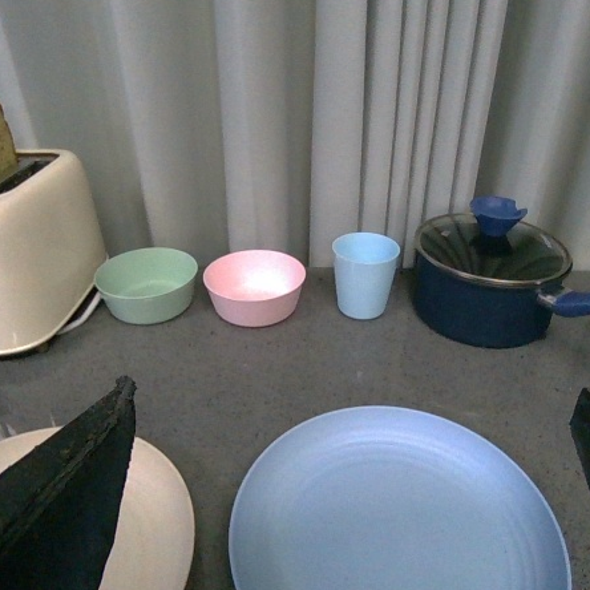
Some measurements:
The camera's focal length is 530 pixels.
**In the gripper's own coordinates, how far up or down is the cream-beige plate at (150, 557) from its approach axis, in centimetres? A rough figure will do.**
down 26

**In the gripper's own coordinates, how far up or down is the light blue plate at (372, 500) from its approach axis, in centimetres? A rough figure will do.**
down 27

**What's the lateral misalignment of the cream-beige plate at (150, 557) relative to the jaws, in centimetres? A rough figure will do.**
left 11

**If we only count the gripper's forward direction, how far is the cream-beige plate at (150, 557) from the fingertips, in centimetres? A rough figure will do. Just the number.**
14

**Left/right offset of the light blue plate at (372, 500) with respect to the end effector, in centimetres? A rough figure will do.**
right 4

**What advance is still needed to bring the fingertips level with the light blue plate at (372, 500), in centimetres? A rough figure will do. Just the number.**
19

